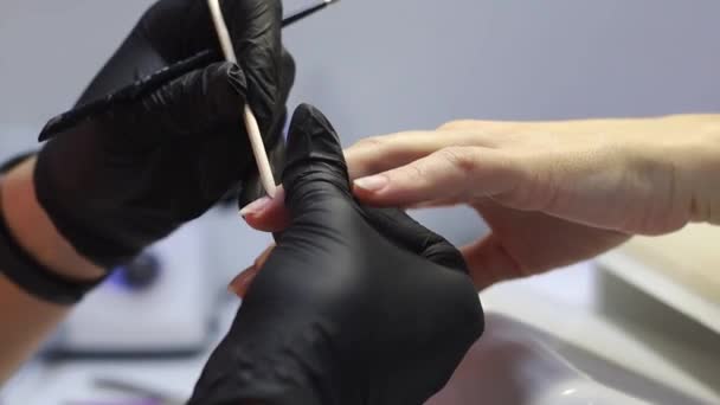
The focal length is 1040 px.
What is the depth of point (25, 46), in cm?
69.2
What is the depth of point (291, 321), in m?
0.35
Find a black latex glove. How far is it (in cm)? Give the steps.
Position in the image: (143, 160)
Edge pixels: (56, 224), (245, 87)
Size in pixels = √((245 − 56)² + (224 − 87)²) = 233 px
Physical size ≈ 12.0 cm
Distance = focal length × physical size / size in pixels = 1040 × 12.0 / 233 = 53.6 cm
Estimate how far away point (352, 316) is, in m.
0.36
